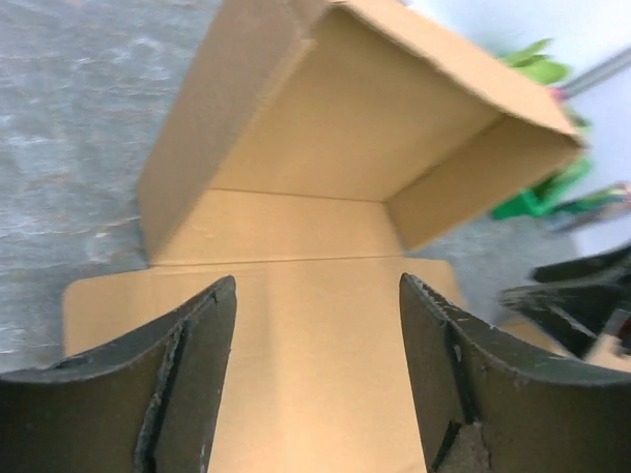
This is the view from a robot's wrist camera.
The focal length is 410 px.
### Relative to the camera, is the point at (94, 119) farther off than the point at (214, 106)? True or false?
true

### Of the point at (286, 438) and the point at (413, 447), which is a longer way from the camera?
point at (413, 447)

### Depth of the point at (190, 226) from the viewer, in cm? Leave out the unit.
28.9

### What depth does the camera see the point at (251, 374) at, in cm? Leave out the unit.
27.9

